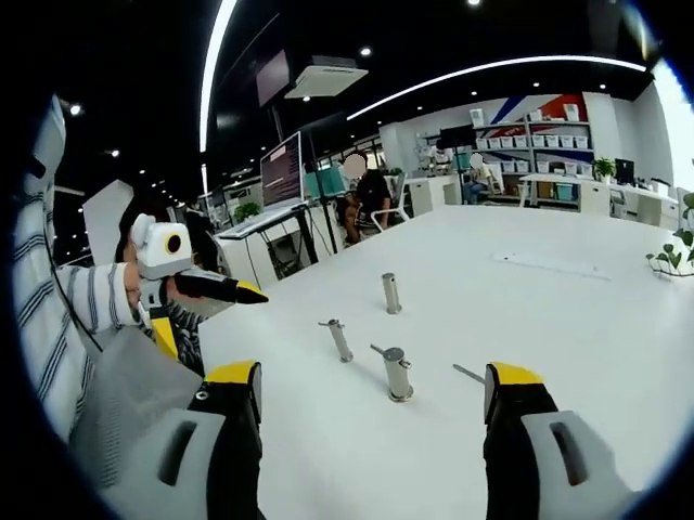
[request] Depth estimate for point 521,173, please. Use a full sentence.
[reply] The estimated depth of point 521,173 from the camera is 375.6 cm.
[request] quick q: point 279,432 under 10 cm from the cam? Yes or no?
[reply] No
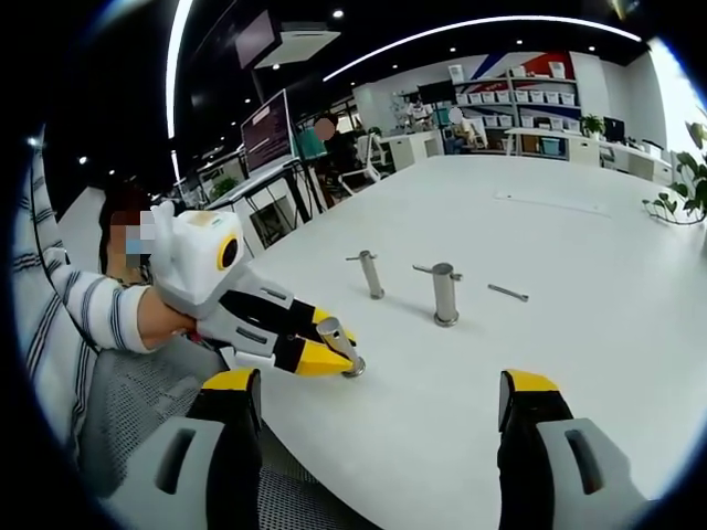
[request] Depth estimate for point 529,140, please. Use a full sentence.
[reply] The estimated depth of point 529,140 from the camera is 332.2 cm.
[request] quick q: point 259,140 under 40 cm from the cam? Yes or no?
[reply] No
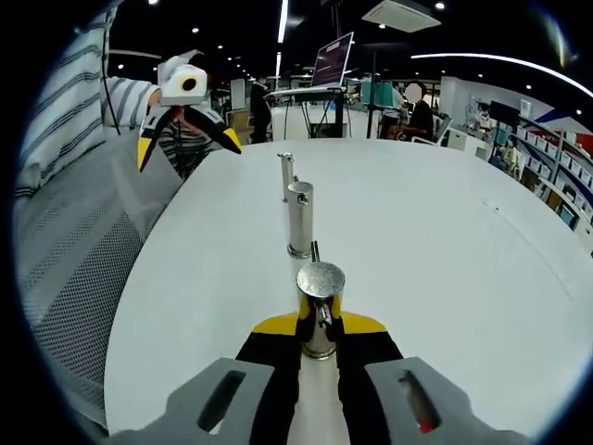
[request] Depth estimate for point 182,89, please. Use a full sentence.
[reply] The estimated depth of point 182,89 from the camera is 18.3 cm.
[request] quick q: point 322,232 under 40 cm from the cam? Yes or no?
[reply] Yes
